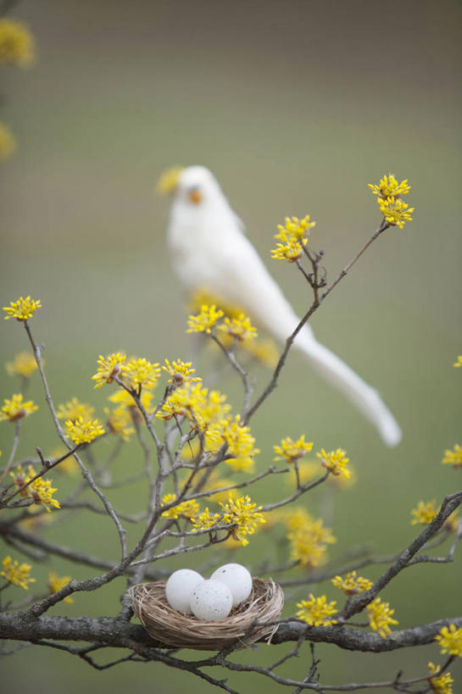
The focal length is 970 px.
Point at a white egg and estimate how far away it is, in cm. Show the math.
Pixel: (181, 589)
Opposite edges: (175, 609), (188, 569)
Span in pixels = sqrt((188 - 175)^2 + (609 - 569)^2) = 42 px
Physical span ≈ 2.1 cm
Depth = focal length * physical span / span in pixels = 970 * 2.1 / 42 = 48.5 cm
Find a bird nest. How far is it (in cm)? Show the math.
Pixel: (208, 631)
Opposite edges: (137, 616), (278, 618)
Span in pixels = sqrt((278 - 137)^2 + (618 - 616)^2) = 141 px
Physical span ≈ 6.5 cm
Depth = focal length * physical span / span in pixels = 970 * 6.5 / 141 = 44.7 cm
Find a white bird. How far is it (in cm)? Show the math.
Pixel: (250, 283)
Opposite edges: (161, 184), (395, 443)
Span in pixels = sqrt((395 - 161)^2 + (443 - 184)^2) = 349 px
Physical span ≈ 23.0 cm
Depth = focal length * physical span / span in pixels = 970 * 23.0 / 349 = 63.9 cm
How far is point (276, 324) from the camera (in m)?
0.616
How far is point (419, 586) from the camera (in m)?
0.831
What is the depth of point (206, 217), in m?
0.655
